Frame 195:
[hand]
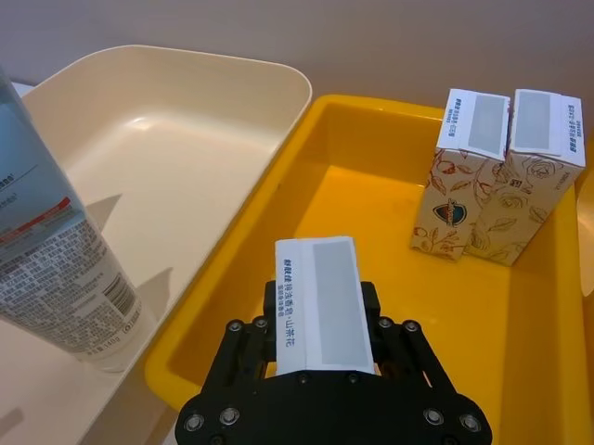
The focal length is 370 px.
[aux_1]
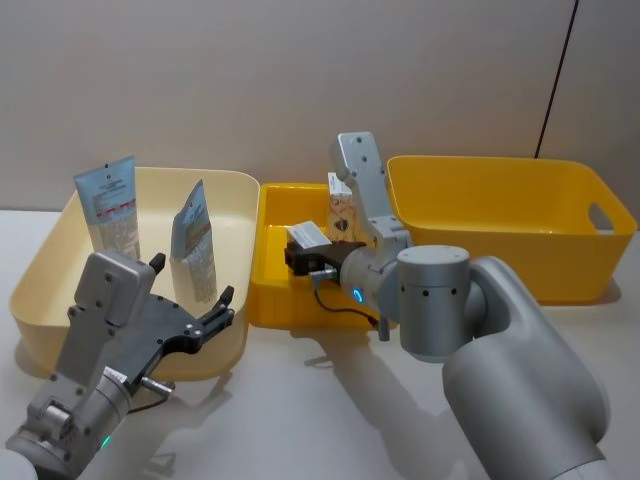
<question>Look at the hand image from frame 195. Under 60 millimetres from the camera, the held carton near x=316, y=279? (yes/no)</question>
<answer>No.</answer>
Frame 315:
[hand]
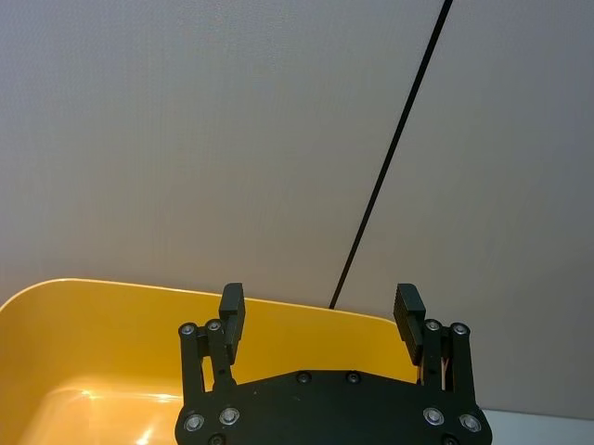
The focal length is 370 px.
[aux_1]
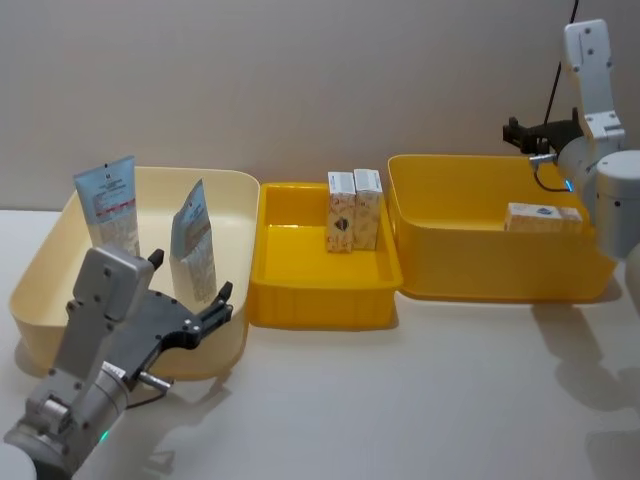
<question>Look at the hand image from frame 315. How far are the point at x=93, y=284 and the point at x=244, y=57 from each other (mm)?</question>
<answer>193 millimetres.</answer>
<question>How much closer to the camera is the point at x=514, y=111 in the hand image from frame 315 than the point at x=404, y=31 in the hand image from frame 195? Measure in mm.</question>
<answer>52 millimetres.</answer>
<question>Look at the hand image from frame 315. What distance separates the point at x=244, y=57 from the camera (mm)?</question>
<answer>187 millimetres.</answer>
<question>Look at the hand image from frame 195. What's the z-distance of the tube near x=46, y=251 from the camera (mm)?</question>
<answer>165 millimetres.</answer>
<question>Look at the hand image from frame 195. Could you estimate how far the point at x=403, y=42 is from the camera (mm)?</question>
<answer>262 millimetres.</answer>
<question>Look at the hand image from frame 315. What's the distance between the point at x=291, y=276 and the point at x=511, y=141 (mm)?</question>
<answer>171 millimetres.</answer>
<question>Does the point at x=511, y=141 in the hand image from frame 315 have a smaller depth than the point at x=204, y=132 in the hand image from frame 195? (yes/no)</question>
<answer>Yes.</answer>
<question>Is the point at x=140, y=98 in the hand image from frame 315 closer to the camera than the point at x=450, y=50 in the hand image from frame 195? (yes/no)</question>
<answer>Yes.</answer>
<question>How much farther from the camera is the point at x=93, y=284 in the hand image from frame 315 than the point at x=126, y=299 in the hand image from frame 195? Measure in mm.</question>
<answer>55 millimetres.</answer>
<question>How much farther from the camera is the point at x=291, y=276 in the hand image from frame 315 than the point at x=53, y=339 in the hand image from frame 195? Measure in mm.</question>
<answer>88 millimetres.</answer>
